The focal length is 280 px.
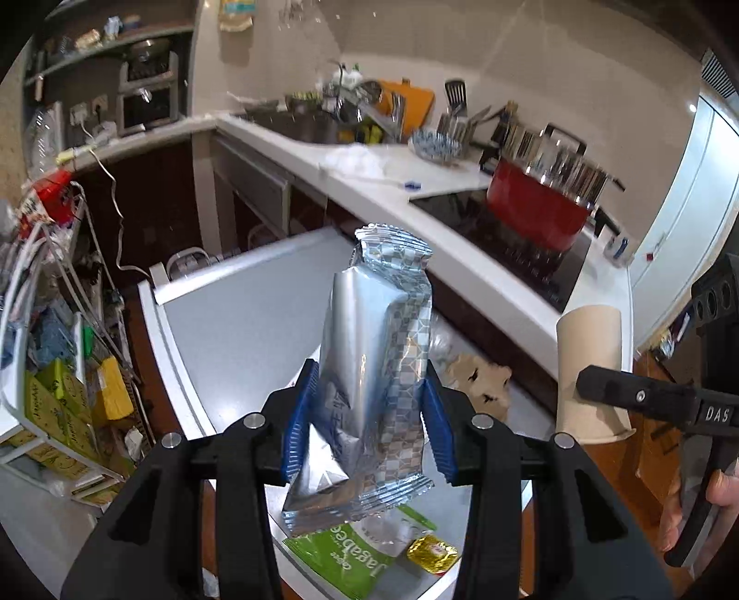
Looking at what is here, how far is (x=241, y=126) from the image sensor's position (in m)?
0.693

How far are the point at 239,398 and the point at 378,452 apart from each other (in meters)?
0.239

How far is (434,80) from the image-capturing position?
786 millimetres

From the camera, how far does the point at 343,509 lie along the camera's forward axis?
0.326ft

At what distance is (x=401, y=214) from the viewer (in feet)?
1.302

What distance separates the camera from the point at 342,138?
106.7 centimetres

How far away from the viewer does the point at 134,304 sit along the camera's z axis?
3.633ft

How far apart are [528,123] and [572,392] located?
2.885 ft

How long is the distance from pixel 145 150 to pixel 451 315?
48.17 inches

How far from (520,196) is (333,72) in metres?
1.204

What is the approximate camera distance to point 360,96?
77.8cm

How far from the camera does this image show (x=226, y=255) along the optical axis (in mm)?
1377

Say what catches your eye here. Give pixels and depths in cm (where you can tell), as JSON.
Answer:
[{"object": "grey table", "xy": [240, 314], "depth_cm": 36.8}, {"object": "green jagabee packet", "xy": [351, 554]}, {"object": "silver snack wrapper", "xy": [373, 369]}, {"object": "small gold wrapper", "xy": [431, 552]}]

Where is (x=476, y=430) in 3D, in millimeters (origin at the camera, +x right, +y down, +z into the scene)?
(32, 37, 72)

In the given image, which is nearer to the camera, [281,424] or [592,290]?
[281,424]

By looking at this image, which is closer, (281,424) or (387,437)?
(281,424)

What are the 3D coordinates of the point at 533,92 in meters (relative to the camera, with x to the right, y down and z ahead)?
(0.506, -0.637, 0.569)

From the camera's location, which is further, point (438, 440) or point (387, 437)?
point (387, 437)
